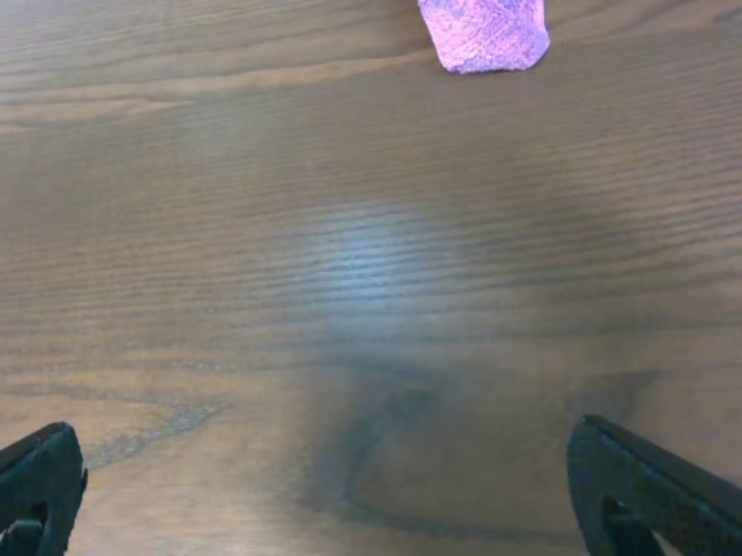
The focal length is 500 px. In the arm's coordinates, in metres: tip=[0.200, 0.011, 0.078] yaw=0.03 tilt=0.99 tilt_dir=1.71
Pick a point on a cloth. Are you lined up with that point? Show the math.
Cloth: at (489, 33)
Spot straight below the gripper: (357, 514)
Gap right in the image ≈ 0.078 m
Gap up in the image ≈ 0.216 m
Image right, in the arm's axes = (cos(yaw), sin(yaw)) = (cos(0.03), sin(0.03)) = (1.000, 0.030)
Image up, in the arm's axes = (-sin(yaw), cos(yaw)) = (-0.030, 1.000)
Move = gap right × image right + gap up × image up = 0.078 × (1.000, 0.030) + 0.216 × (-0.030, 1.000) = (0.072, 0.218) m
New position = tip + move = (0.200, 0.011) + (0.072, 0.218) = (0.272, 0.229) m
Length of the move = √(0.072² + 0.218²) = 0.230 m
Lined up (within 0.02 m)? 0.230 ≥ 0.02, so no
